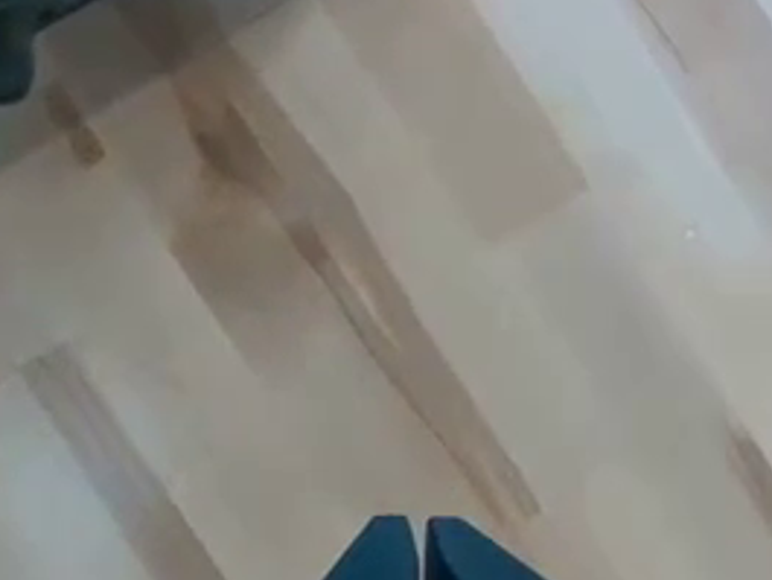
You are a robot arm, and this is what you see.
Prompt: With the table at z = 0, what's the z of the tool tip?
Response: 203 millimetres

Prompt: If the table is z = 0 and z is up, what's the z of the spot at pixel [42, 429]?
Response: 0 millimetres

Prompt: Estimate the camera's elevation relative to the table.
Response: 312 millimetres

